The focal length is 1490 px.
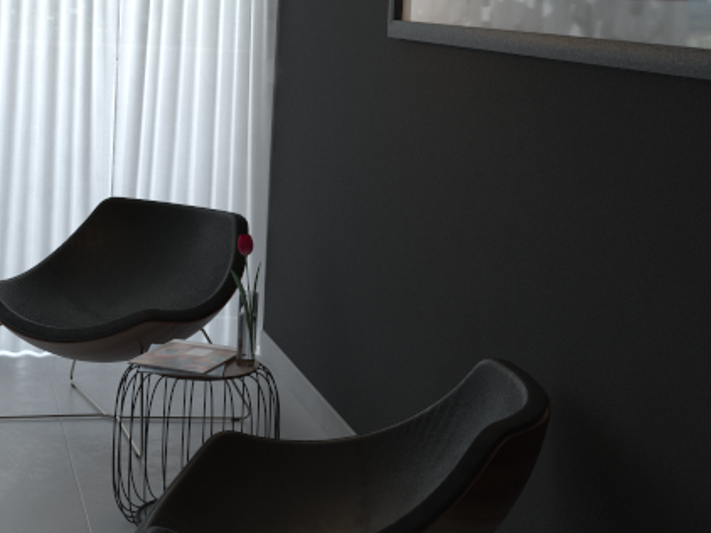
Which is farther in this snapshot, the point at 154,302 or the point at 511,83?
the point at 154,302

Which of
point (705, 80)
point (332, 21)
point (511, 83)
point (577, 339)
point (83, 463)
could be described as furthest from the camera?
point (332, 21)

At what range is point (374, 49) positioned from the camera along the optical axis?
4.50 meters

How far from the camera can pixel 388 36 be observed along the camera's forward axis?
425 centimetres

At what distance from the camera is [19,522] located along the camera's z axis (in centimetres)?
404

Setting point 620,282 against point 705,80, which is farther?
point 620,282

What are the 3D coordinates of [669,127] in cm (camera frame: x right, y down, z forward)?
(56, -25, 268)

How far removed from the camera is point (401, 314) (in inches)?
166

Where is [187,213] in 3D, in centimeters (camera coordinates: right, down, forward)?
(-59, -19, 523)

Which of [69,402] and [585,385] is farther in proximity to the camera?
[69,402]

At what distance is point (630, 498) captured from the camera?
9.34ft

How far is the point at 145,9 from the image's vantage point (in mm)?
5601

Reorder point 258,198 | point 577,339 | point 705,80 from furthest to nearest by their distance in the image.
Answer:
point 258,198 > point 577,339 > point 705,80

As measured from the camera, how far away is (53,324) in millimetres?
4951

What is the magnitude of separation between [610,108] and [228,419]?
250 centimetres

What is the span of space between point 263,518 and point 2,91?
289 centimetres

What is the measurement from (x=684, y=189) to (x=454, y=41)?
120cm

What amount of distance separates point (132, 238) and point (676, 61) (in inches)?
119

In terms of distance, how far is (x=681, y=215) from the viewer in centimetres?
264

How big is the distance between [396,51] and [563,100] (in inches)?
48.1

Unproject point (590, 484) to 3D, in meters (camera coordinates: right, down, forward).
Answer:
(0.47, 0.43, 3.02)

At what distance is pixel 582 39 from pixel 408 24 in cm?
116

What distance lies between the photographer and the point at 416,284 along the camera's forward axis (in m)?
4.09
